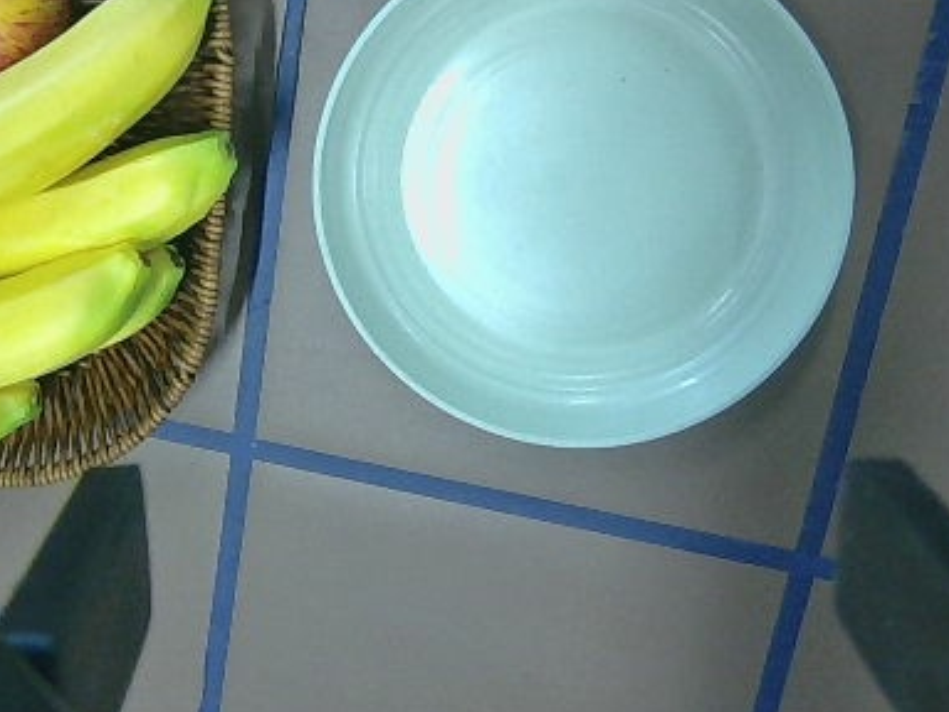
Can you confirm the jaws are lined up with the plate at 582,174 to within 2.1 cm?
nope
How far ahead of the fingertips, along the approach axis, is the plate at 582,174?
roughly 28.7 cm
